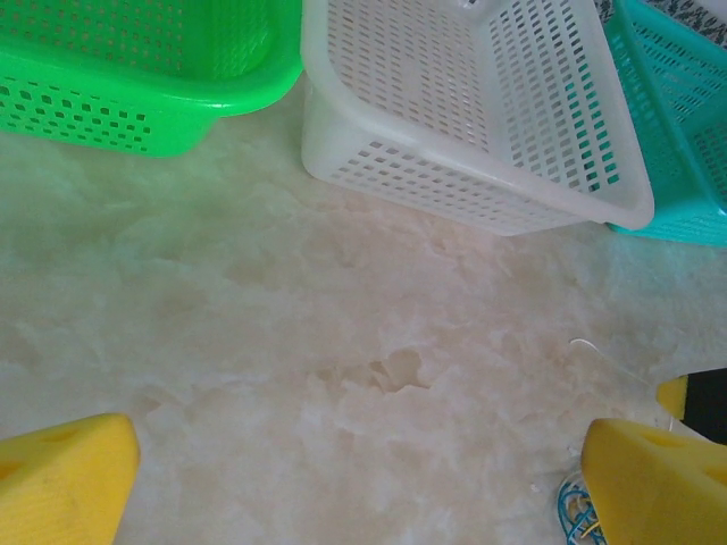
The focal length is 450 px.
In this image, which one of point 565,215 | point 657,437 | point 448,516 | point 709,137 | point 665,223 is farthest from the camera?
point 709,137

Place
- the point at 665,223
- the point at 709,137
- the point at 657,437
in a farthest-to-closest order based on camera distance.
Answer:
the point at 709,137, the point at 665,223, the point at 657,437

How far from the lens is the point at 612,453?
0.279 feet

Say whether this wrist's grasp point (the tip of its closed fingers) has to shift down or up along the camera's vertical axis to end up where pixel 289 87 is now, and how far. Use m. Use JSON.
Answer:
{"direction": "up", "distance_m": 0.121}

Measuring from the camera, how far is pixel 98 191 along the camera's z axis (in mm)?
239

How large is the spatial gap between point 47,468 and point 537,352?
0.345 m

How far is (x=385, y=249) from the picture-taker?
31.9cm

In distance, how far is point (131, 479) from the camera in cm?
9.4

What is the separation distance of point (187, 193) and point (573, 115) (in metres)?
0.311

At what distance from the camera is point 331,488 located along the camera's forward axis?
240mm

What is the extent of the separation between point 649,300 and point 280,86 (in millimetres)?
441

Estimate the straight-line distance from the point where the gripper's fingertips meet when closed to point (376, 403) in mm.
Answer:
183

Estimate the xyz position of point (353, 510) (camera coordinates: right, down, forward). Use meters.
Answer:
(-0.001, 0.127, 0.241)

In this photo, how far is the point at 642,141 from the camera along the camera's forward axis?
1.369 ft

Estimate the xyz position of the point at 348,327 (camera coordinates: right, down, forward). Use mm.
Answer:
(-5, 32, 282)

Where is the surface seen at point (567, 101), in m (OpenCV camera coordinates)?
(0.179, -0.148, 0.376)

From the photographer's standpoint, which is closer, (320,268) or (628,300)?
(320,268)

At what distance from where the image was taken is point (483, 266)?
36.1 cm

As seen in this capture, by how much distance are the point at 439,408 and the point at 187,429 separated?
15.5cm

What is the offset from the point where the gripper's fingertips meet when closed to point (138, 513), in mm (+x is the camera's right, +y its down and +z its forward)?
(-98, 71, 103)

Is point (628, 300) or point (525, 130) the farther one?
point (628, 300)

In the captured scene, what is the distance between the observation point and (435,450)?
0.279 m

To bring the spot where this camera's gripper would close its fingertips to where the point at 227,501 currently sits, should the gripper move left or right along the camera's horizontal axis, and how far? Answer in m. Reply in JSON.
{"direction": "left", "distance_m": 0.063}

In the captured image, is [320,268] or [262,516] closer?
[262,516]

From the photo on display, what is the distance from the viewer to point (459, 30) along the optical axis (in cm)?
46.4

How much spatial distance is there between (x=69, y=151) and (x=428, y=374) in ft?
0.820

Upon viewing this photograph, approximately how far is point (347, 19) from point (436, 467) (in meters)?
0.360
